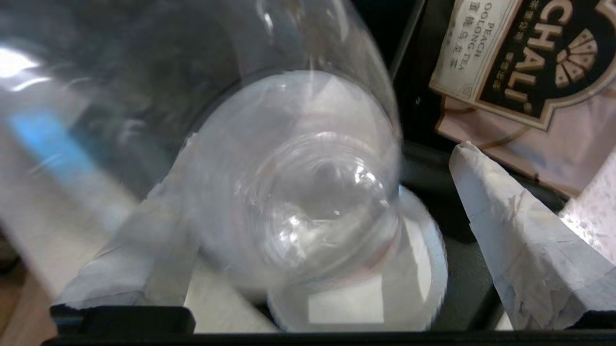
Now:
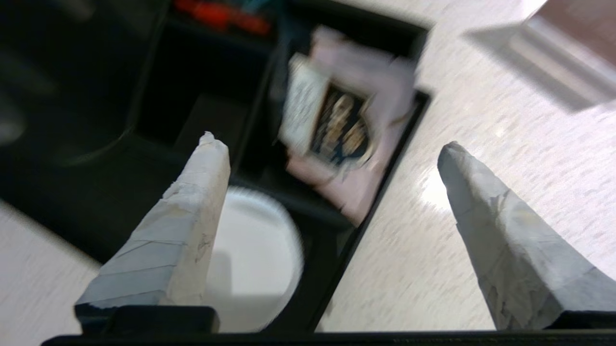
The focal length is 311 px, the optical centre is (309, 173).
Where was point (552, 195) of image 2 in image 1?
out of view
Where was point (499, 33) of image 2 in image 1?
out of view
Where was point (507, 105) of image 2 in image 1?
out of view
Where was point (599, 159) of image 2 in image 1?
out of view
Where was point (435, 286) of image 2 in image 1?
out of view
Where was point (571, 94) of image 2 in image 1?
out of view
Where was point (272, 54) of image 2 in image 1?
out of view
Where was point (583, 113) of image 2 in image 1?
out of view
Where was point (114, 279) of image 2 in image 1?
on the gripper
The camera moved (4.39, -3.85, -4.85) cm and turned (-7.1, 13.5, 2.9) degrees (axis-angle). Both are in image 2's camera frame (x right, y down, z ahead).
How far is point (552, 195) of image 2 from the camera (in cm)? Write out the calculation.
Match in image 1: out of view, so can't triangulate
Depth by eye ≈ 23.4 cm
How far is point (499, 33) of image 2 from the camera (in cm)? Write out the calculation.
Match in image 1: out of view, so can't triangulate
Depth by eye ≈ 26.4 cm
